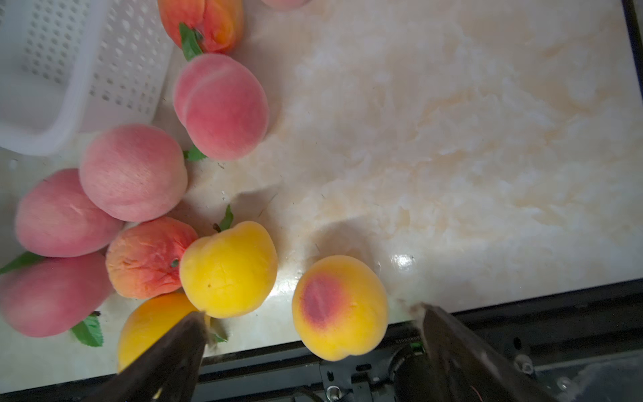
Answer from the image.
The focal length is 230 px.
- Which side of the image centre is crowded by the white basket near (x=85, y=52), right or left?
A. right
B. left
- B. left
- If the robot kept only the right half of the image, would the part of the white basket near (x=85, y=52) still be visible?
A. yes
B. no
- B. no
